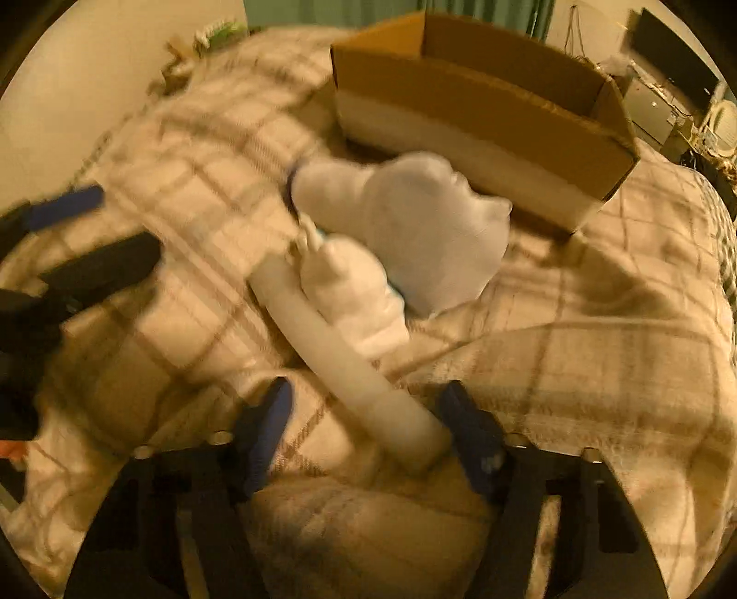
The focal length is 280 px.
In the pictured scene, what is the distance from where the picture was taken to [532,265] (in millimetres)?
177

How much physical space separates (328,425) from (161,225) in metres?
0.14

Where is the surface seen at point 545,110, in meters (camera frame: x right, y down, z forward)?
(0.098, -0.110, 0.105)

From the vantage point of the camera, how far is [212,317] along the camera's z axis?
4.71 inches

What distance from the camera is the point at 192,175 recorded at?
0.469 feet

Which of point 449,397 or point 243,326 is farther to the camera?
point 243,326

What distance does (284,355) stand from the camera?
13.6 centimetres

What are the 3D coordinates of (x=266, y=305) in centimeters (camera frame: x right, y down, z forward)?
(-4.9, -0.2, 13.1)

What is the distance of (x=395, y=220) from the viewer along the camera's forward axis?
0.420 feet

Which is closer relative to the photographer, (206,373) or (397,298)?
(206,373)

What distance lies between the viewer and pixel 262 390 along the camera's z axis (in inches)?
4.68

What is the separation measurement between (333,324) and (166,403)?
0.08 meters

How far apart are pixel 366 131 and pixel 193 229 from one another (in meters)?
0.15

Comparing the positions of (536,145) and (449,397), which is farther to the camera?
(536,145)

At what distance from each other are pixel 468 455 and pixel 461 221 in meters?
0.10

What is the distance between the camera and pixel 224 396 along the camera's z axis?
0.356 feet

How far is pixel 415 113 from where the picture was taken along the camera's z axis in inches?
6.09

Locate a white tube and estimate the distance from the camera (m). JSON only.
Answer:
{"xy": [350, 360], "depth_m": 0.117}
